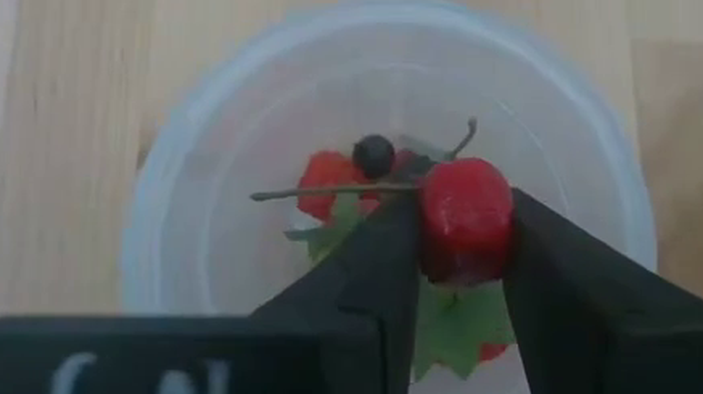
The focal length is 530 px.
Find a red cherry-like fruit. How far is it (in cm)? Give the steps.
Pixel: (462, 221)
Opposite edges: (465, 160), (471, 283)
Size in pixels = √((471 - 465)² + (283 - 160)²) = 123 px
Physical size ≈ 2.1 cm
Depth = focal length × physical size / size in pixels = 530 × 2.1 / 123 = 9.0 cm
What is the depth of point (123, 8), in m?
0.190
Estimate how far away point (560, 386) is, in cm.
7.5
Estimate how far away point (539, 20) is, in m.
0.210
